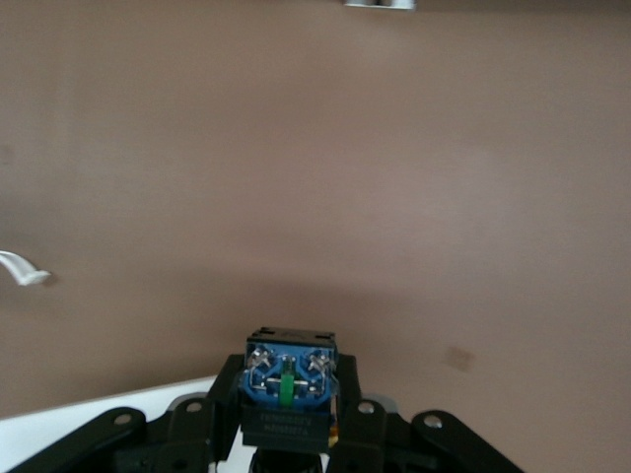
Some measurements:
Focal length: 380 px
Please report the distance between the lens and the spot at pixel column 446, row 295. (Unit: inches) Tell me briefly.
18 inches or so.
Please report the distance between the lens and the spot at pixel column 107, row 23. (Unit: inches) Tell me briefly.
21 inches or so.
Please report the distance between the lens and the button at column 288, row 378. (Unit: inches) Tell me briefly.
5 inches or so.
